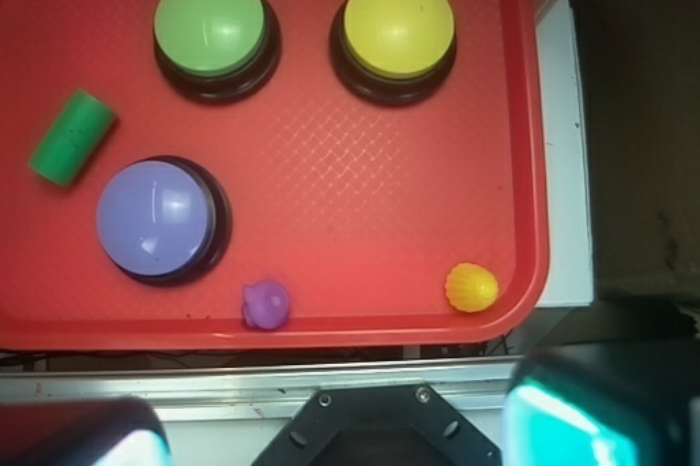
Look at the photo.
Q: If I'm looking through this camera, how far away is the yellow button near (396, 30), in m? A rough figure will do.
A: 0.28 m
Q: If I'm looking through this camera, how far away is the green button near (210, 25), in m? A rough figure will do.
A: 0.28 m
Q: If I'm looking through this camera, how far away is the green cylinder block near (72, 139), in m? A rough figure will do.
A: 0.28 m
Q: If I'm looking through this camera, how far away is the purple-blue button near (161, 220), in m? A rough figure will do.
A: 0.28 m
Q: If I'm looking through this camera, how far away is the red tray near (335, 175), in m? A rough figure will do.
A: 0.31 m
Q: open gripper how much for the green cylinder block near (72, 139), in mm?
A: 30 mm
